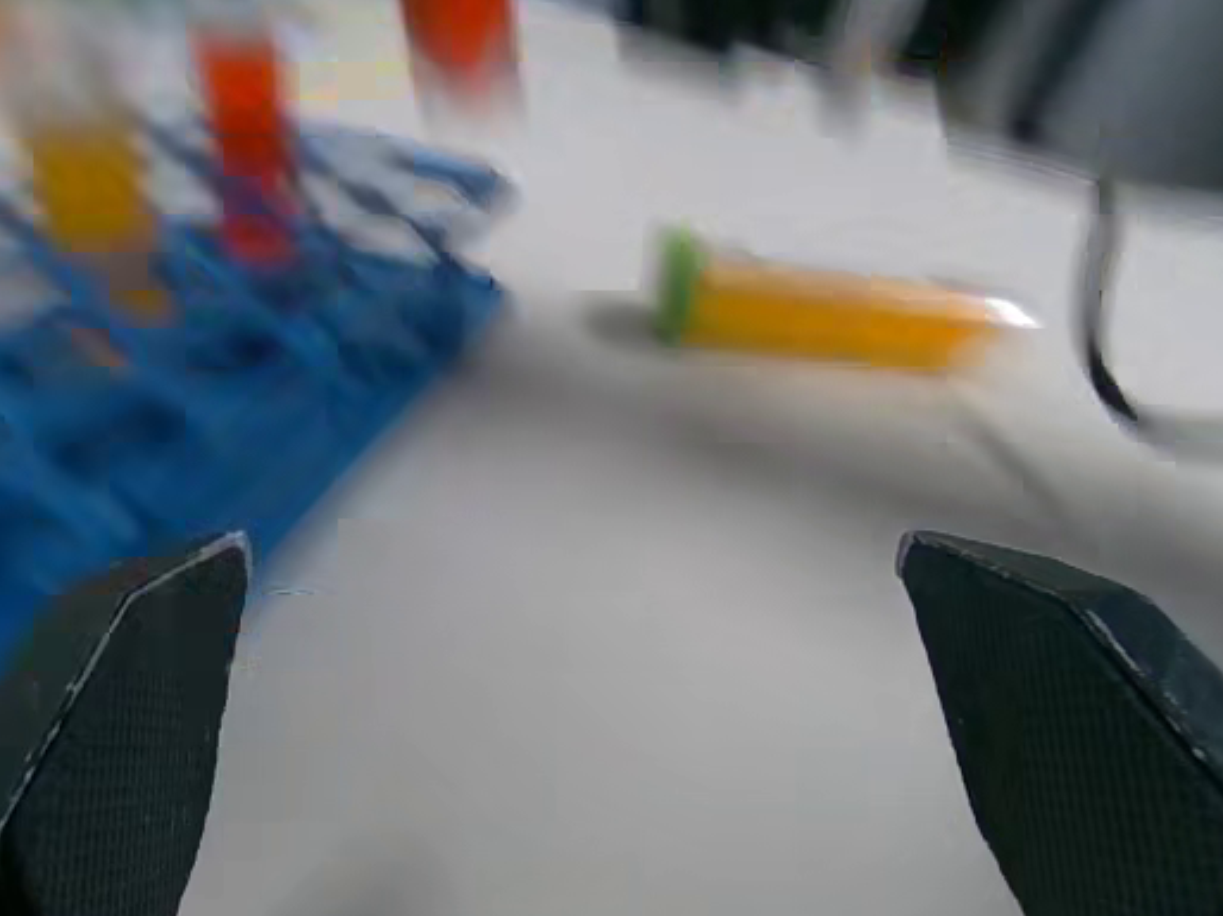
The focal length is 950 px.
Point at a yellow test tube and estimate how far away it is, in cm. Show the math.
Pixel: (719, 300)
Opposite edges: (658, 283), (982, 349)
Apparent size = sqrt((982 - 658)^2 + (349 - 283)^2) = 331 px
Actual size: about 10.9 cm
Depth = focal length * actual size / apparent size = 950 * 10.9 / 331 = 31.3 cm
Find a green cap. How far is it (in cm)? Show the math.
Pixel: (684, 255)
Opposite edges: (673, 342), (686, 231)
Apparent size = sqrt((686 - 673)^2 + (342 - 231)^2) = 112 px
Actual size: about 3.5 cm
Depth = focal length * actual size / apparent size = 950 * 3.5 / 112 = 29.7 cm
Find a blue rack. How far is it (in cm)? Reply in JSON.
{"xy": [117, 438], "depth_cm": 19.2}
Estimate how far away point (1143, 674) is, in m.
0.065
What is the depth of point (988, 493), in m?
0.255
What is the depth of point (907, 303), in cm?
30.0
